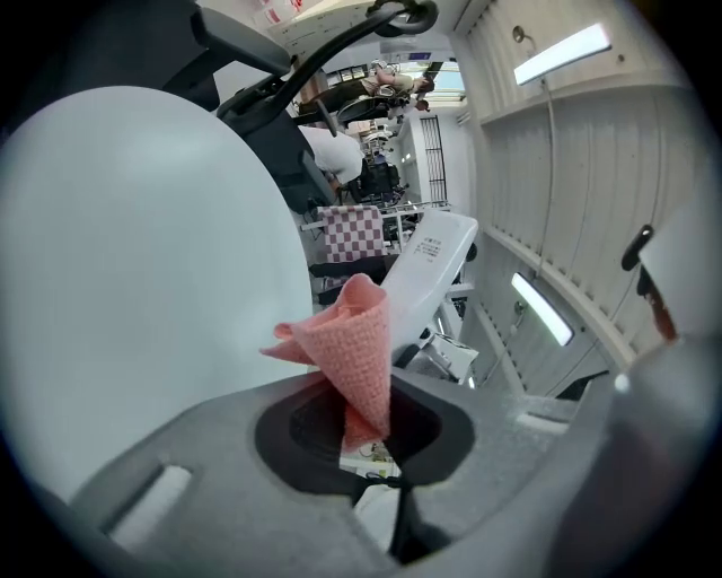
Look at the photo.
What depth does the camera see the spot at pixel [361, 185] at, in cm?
265.5 cm

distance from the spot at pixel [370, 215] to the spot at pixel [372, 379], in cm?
151.7 cm

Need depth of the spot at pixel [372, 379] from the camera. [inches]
2.6 in

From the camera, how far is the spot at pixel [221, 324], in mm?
167 mm

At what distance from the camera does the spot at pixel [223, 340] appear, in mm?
167 mm

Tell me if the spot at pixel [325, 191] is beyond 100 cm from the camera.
nope

